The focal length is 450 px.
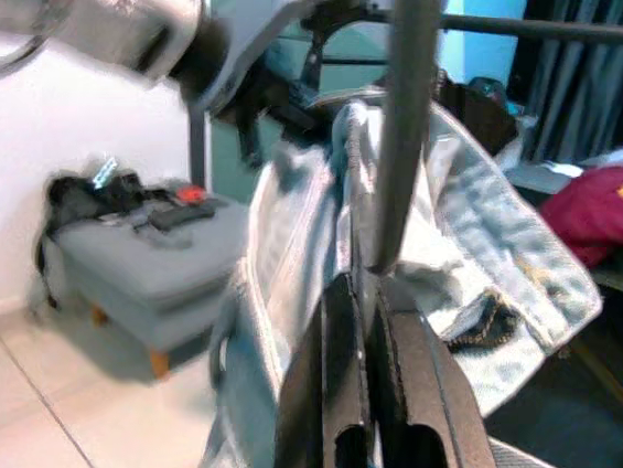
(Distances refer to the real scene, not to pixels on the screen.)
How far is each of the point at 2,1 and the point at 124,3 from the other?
49 mm

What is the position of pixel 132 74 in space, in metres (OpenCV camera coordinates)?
(-0.098, -0.087, 0.245)

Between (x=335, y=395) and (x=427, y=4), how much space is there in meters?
0.06

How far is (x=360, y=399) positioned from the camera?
0.226 ft

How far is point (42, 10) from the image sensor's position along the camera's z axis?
20.9 centimetres

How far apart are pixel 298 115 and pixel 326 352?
0.22 m

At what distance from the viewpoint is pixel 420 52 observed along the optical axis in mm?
61

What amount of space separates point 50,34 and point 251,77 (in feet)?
0.33

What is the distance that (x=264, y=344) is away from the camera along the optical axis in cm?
11.5

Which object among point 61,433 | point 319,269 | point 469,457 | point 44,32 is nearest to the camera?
point 469,457

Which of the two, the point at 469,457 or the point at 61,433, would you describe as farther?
the point at 61,433

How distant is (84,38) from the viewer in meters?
0.22

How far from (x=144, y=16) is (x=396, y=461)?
22.9cm

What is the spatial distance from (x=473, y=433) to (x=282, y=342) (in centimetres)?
6.7

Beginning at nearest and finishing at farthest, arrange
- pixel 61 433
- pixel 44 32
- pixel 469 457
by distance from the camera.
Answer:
pixel 469 457, pixel 44 32, pixel 61 433

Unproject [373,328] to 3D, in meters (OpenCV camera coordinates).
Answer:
(0.011, 0.017, 0.082)

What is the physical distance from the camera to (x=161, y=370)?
107.8cm

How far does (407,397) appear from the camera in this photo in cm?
6.9

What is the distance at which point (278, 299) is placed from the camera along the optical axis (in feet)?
0.47

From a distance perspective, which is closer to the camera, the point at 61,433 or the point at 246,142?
the point at 246,142

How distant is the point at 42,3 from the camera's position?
8.14 inches

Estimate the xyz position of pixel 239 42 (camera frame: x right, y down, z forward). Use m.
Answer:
(-0.038, -0.101, 0.235)

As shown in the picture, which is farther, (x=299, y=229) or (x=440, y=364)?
(x=299, y=229)
